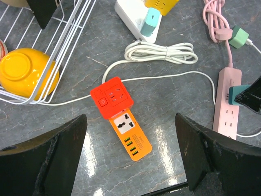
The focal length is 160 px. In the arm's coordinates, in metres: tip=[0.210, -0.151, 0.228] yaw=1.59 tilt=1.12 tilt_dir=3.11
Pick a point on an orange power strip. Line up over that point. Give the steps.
Orange power strip: pixel (133, 136)
Spot straight below the gripper: (121, 129)
Offset right in the image ≈ 0.024 m
Offset up in the image ≈ -0.015 m
Image right, in the arm's axes = (cos(yaw), sin(yaw)) = (cos(1.59), sin(1.59)) = (-0.019, 1.000)
Image up, in the arm's axes = (-sin(yaw), cos(yaw)) = (-1.000, -0.019)
Move = offset right * image right + offset up * image up = 0.024 * (-0.019, 1.000) + (-0.015) * (-1.000, -0.019) = (0.015, 0.024) m
Target = tip + move = (0.210, -0.151) + (0.015, 0.024) = (0.225, -0.127) m
Length of the move = sqrt(0.015^2 + 0.024^2) = 0.028 m
Lined up before the move (within 0.02 m)? 0.028 >= 0.02, so no
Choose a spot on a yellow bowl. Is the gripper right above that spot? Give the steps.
Yellow bowl: pixel (27, 71)
Spot straight below the gripper: (121, 129)
Offset right in the image ≈ -0.174 m
Offset up in the image ≈ 0.096 m
Image right, in the arm's axes = (cos(yaw), sin(yaw)) = (cos(1.59), sin(1.59)) = (-0.019, 1.000)
Image up, in the arm's axes = (-sin(yaw), cos(yaw)) = (-1.000, -0.019)
Move = offset right * image right + offset up * image up = -0.174 * (-0.019, 1.000) + 0.096 * (-1.000, -0.019) = (-0.093, -0.176) m
Target = tip + move = (0.210, -0.151) + (-0.093, -0.176) = (0.117, -0.327) m
Length of the move = sqrt((-0.093)^2 + (-0.176)^2) = 0.199 m
Lined up (within 0.02 m)? 0.199 >= 0.02, so no
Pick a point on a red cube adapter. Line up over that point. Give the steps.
Red cube adapter: pixel (112, 97)
Spot straight below the gripper: (121, 129)
Offset right in the image ≈ -0.020 m
Offset up in the image ≈ 0.050 m
Image right, in the arm's axes = (cos(yaw), sin(yaw)) = (cos(1.59), sin(1.59)) = (-0.019, 1.000)
Image up, in the arm's axes = (-sin(yaw), cos(yaw)) = (-1.000, -0.019)
Move = offset right * image right + offset up * image up = -0.020 * (-0.019, 1.000) + 0.050 * (-1.000, -0.019) = (-0.050, -0.021) m
Target = tip + move = (0.210, -0.151) + (-0.050, -0.021) = (0.160, -0.172) m
Length of the move = sqrt((-0.050)^2 + (-0.021)^2) = 0.054 m
Lined up before the move (within 0.02 m)? 0.054 >= 0.02, so no
